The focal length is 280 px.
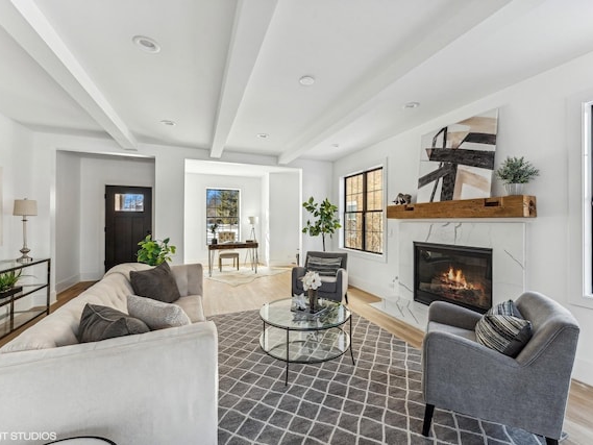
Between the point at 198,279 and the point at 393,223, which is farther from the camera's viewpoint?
the point at 393,223

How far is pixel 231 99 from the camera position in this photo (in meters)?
2.86

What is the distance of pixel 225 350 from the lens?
285 cm

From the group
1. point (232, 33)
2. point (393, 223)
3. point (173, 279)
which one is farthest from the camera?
point (393, 223)

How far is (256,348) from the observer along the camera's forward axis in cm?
289

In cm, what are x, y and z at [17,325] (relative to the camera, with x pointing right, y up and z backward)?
(-348, -129, -361)

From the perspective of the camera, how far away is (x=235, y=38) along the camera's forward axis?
6.31ft

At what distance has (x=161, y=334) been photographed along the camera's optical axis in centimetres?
148

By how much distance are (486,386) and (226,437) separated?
61.3 inches

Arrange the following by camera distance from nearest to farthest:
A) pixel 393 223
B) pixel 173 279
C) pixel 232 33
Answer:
pixel 232 33 < pixel 173 279 < pixel 393 223

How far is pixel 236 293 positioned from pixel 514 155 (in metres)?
4.49

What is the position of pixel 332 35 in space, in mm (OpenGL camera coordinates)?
(274, 1386, -2083)

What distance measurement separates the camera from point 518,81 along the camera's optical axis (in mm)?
2676

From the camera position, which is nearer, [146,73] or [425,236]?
[146,73]

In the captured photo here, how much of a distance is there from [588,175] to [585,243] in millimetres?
565

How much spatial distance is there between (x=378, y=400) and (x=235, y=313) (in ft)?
8.02

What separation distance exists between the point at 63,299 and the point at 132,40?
462 cm

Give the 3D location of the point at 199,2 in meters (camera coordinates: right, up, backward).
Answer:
(-0.61, 1.38, -1.79)

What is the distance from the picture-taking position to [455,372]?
1.62 meters

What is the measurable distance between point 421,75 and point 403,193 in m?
2.01

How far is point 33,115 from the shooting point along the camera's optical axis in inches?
151

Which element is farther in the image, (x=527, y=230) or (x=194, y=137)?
(x=194, y=137)

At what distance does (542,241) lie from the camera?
2.55 meters
